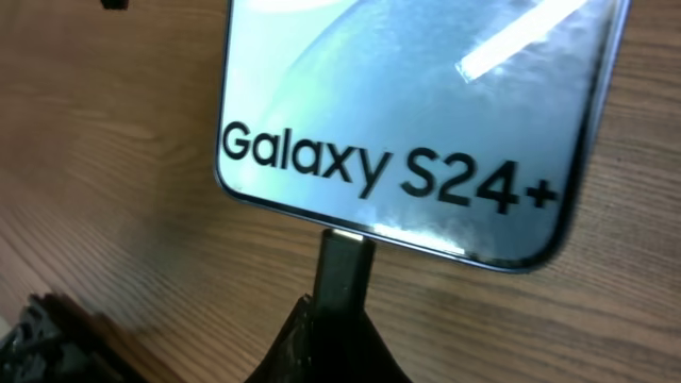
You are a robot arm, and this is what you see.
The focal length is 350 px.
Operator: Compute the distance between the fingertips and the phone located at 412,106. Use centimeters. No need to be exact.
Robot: Approximately 6 cm.
